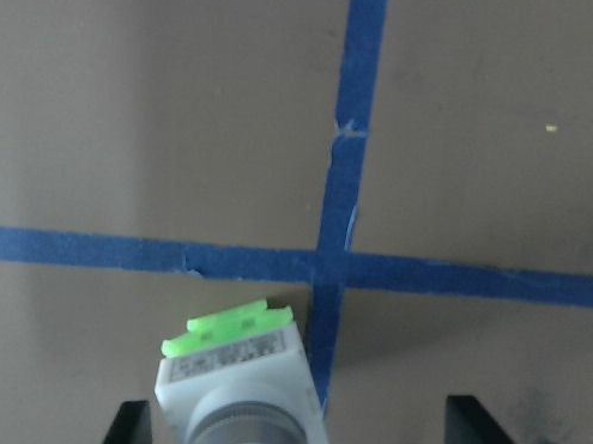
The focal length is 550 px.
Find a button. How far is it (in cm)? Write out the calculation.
Pixel: (240, 399)
Edge pixels: (175, 430), (317, 393)
Size in pixels = √((317 − 175)² + (430 − 393)²) = 147 px
Real size ≈ 3.5 cm
Distance = focal length × real size / size in pixels = 550 × 3.5 / 147 = 13.1 cm
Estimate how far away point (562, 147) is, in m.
0.157
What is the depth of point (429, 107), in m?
0.152
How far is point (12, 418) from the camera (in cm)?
16.6
